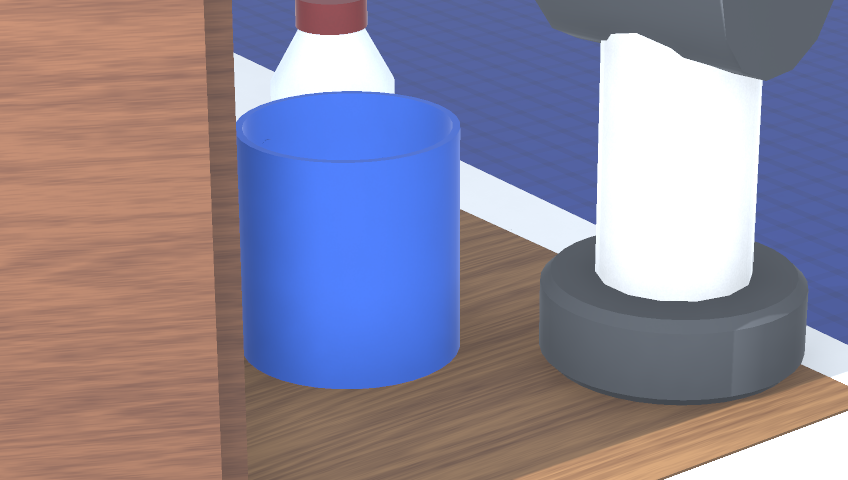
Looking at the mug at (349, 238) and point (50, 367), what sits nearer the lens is point (50, 367).
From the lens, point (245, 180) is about 35.2 inches away.
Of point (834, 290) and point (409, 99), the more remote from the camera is point (834, 290).
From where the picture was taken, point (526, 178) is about 116.9 inches away.
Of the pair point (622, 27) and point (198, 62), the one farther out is point (622, 27).
